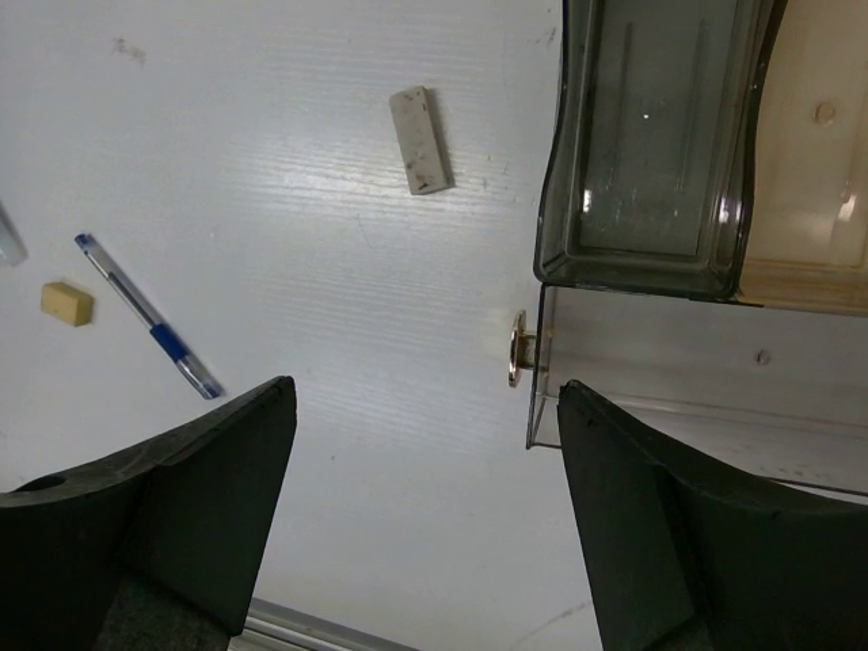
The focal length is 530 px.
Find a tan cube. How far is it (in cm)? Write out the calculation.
Pixel: (64, 304)
Edges: (41, 291), (91, 314)
Apparent span = sqrt((91 - 41)^2 + (314 - 291)^2) = 55 px
Physical span ≈ 3.8 cm
Distance from the camera = focal length * physical span / apparent span = 530 * 3.8 / 55 = 36.6 cm
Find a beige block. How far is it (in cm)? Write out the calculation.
Pixel: (421, 140)
Edges: (406, 90), (432, 191)
Apparent span = sqrt((432 - 406)^2 + (191 - 90)^2) = 104 px
Physical span ≈ 5.5 cm
Distance from the camera = focal length * physical span / apparent span = 530 * 5.5 / 104 = 28.0 cm
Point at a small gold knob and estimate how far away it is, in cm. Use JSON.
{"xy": [518, 350], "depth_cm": 26.2}
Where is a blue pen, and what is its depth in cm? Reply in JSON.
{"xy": [171, 345], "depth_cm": 36.6}
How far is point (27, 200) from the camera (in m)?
0.379
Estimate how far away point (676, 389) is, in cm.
28.7
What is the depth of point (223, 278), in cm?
34.9
